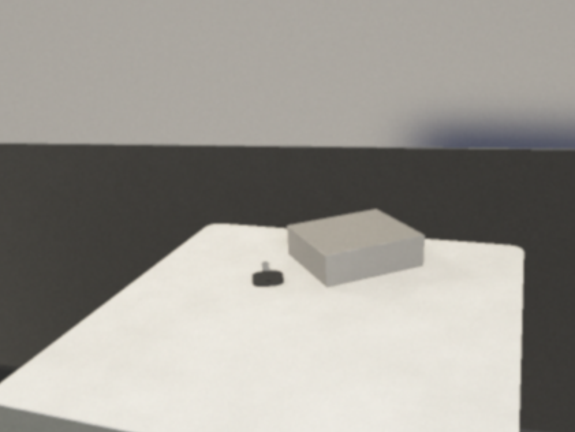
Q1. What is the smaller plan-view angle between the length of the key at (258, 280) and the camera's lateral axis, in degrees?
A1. approximately 86°

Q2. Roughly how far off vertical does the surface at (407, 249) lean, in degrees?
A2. approximately 0°

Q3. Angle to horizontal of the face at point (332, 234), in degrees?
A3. approximately 0°

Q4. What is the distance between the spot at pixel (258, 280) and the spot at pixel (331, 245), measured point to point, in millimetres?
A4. approximately 69mm

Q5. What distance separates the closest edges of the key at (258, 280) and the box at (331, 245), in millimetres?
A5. approximately 23mm

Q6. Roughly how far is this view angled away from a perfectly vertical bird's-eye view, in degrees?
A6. approximately 71°

